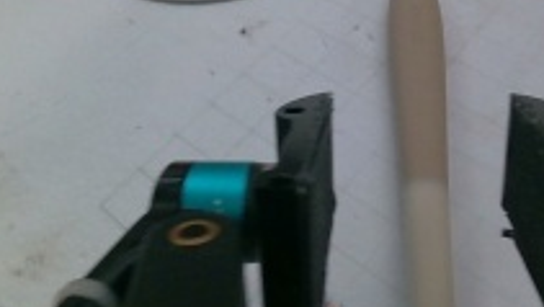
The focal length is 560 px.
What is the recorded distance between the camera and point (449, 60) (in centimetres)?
23.5

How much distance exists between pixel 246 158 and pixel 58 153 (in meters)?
0.078

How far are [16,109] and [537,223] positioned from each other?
23.5cm

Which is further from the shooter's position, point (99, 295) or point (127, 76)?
point (127, 76)

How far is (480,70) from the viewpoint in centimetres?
22.9

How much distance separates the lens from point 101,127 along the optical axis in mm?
248

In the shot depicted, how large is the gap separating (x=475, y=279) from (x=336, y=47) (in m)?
0.120

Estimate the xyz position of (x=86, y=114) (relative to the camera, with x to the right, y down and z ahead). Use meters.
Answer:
(-0.077, -0.017, 0.254)

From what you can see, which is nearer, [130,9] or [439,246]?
[439,246]

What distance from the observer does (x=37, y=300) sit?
210 millimetres

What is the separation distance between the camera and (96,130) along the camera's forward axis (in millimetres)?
248

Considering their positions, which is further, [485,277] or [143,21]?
[143,21]

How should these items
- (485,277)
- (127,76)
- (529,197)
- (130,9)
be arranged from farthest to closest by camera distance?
(130,9)
(127,76)
(485,277)
(529,197)

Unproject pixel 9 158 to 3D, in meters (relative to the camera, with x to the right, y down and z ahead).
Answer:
(-0.104, 0.001, 0.248)

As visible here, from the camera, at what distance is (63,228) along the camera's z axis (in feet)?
0.737

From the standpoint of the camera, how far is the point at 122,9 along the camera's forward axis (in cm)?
28.8

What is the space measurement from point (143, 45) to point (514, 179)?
212 millimetres

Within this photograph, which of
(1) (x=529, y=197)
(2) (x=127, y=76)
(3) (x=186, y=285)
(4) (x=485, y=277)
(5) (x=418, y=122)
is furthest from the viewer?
(2) (x=127, y=76)

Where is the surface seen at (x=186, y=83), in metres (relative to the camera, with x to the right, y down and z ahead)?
(-0.036, -0.031, 0.254)

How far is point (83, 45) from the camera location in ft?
0.914

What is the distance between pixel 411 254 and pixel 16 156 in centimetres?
16.4

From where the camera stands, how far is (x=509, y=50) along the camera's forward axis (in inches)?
9.16
